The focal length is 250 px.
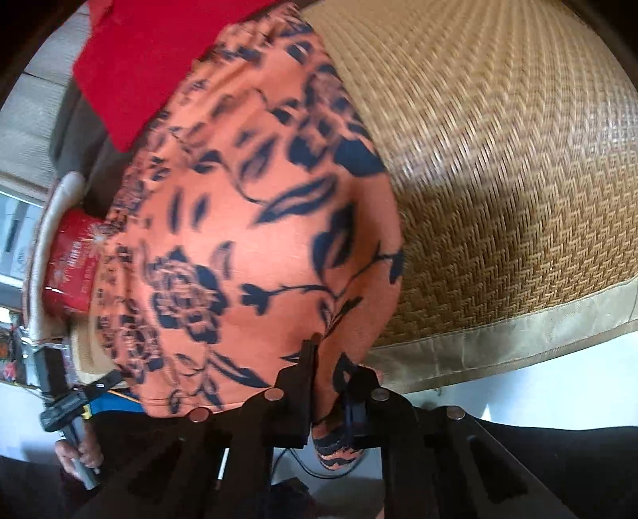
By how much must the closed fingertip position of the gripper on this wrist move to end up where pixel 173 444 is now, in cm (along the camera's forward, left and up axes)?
(-7.7, 4.7, -1.3)

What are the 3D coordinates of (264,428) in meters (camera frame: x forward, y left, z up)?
(0.063, 0.018, -0.044)

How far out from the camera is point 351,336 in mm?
93

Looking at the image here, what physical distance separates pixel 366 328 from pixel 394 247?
0.111 feet

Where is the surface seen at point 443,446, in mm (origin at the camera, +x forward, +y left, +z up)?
(57, -37, -51)

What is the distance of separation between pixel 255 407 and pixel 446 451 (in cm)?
6.3

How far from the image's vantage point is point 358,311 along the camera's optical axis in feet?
0.310

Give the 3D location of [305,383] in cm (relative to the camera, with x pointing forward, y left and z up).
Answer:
(8.5, 0.7, -3.8)

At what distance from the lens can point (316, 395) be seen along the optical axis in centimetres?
8.7

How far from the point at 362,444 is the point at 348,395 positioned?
0.068 feet

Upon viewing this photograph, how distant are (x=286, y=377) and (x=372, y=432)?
39 mm

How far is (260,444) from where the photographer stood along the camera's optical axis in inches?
2.21

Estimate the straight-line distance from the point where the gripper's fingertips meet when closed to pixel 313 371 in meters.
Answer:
0.037

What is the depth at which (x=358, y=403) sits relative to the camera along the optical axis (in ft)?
0.253

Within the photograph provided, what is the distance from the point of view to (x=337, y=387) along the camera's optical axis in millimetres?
86

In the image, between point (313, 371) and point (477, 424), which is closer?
point (477, 424)

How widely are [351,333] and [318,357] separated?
1.7cm

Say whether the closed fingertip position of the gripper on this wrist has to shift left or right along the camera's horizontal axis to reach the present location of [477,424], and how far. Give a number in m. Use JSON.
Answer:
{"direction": "right", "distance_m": 0.047}

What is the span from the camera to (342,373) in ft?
0.290

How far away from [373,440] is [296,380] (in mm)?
37

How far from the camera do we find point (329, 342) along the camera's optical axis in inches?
3.73

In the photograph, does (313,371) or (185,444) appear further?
(313,371)

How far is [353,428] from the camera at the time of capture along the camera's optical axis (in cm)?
6.7
